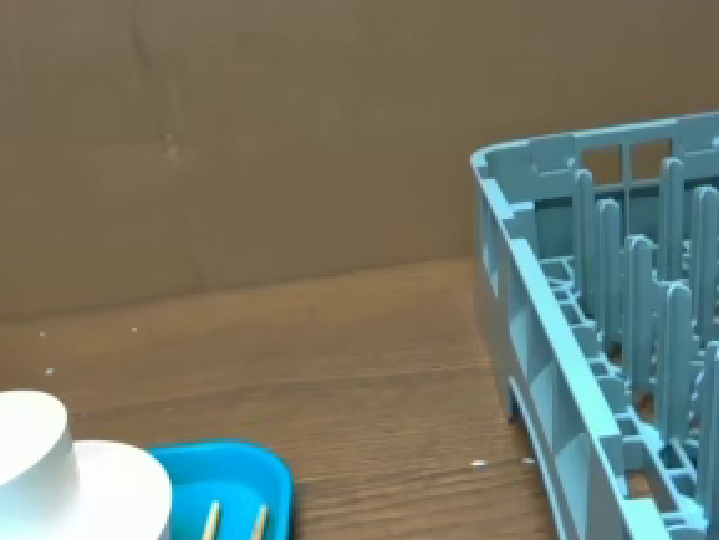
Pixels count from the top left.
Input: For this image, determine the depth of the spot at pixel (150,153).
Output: 59.7 cm from the camera.
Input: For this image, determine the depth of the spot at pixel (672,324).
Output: 34.6 cm from the camera.
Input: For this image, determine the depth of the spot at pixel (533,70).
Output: 57.6 cm from the camera.
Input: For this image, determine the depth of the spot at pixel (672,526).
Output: 20.5 cm from the camera.
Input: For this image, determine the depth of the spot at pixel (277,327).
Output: 57.0 cm from the camera.
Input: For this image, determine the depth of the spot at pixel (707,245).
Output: 45.8 cm from the camera.
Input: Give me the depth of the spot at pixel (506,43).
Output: It's 56.8 cm away.
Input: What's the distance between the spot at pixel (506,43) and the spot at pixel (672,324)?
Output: It comes to 28.8 cm.
